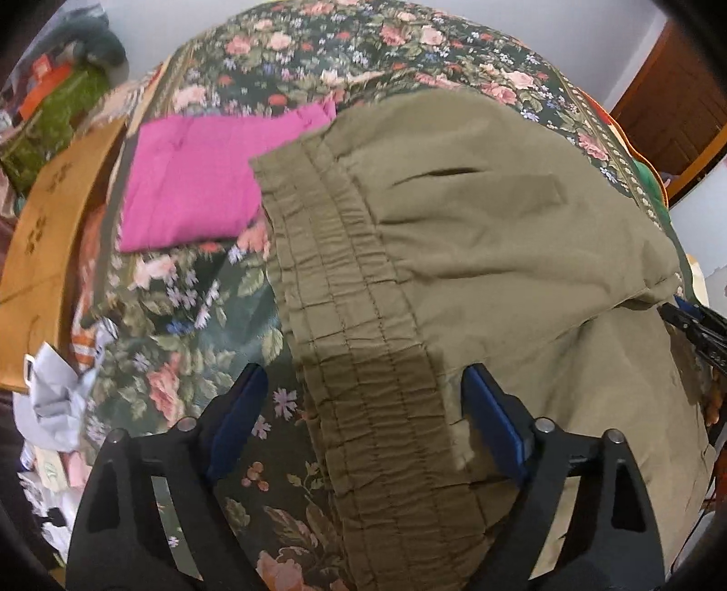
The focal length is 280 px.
Which sits further from the lens, the surface at (313, 484) or the surface at (193, 209)?
(1) the surface at (313, 484)
(2) the surface at (193, 209)
Answer: 2
Assess if the surface at (400, 488) is at a larger distance from the camera than the surface at (209, 208).
(1) No
(2) Yes
Answer: 1
What's the distance to the surface at (391, 233) from the camera position?
(1) 25 cm
(2) 6 cm
(3) 13 cm
Answer: 3
For the log: distance between the surface at (400, 488) and the surface at (209, 208)?
(1) 25 cm
(2) 41 cm
Answer: 1
What's the depth to the surface at (405, 131)?
(1) 32 cm
(2) 15 cm
(3) 143 cm
(4) 68 cm
Answer: 2
